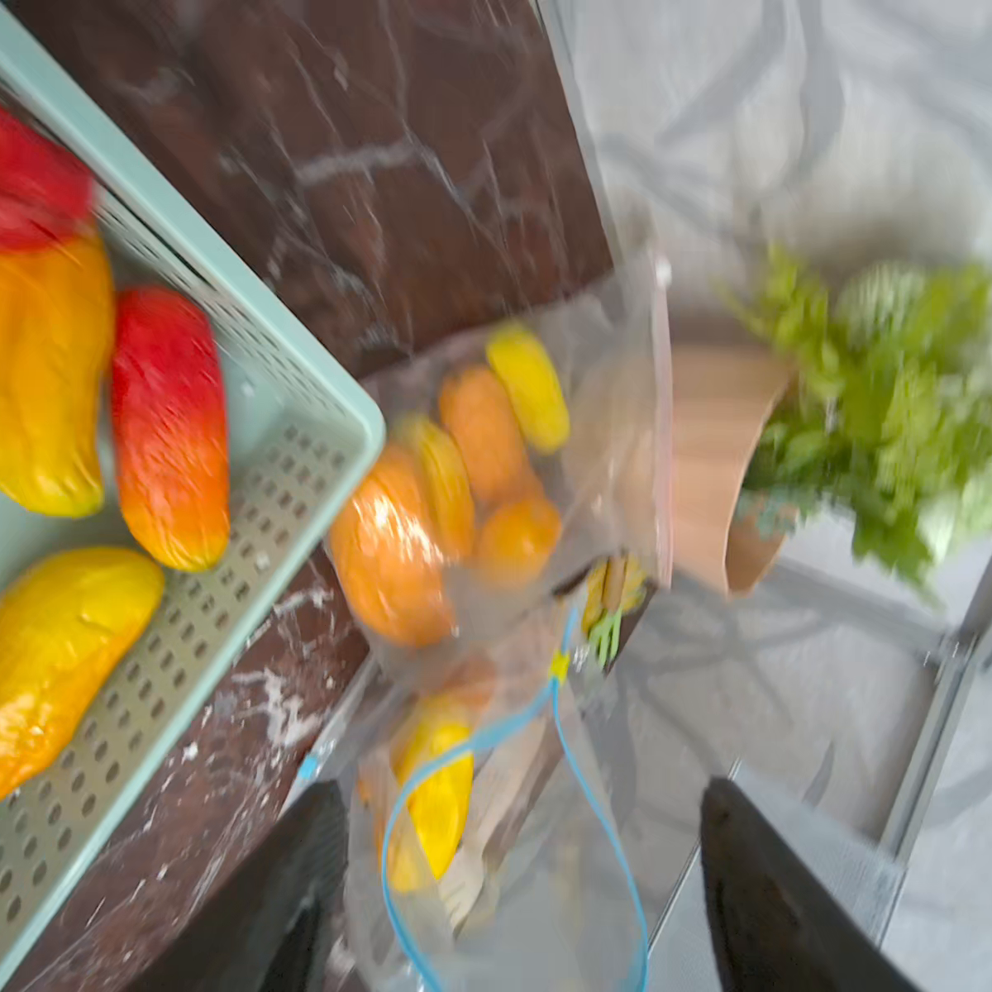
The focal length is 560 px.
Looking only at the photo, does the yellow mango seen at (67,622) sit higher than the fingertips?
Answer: yes
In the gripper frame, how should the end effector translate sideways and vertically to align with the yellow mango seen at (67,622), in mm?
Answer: left: 188 mm, then down: 61 mm
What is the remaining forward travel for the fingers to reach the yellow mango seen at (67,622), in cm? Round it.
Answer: 12 cm
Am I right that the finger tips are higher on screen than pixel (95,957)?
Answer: yes
